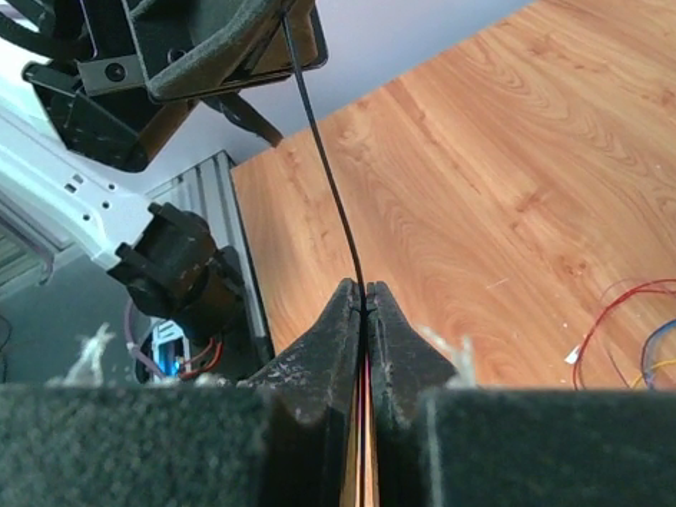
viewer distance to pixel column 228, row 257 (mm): 656
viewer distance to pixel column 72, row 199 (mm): 462
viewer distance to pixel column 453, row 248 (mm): 530
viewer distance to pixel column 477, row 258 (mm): 510
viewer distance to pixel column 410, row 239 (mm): 560
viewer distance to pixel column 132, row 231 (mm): 488
